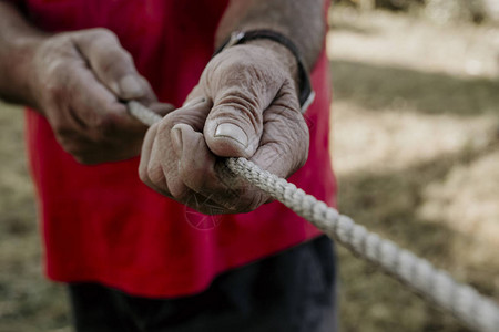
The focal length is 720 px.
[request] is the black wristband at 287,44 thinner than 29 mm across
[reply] No
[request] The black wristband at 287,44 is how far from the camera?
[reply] Approx. 0.49 m
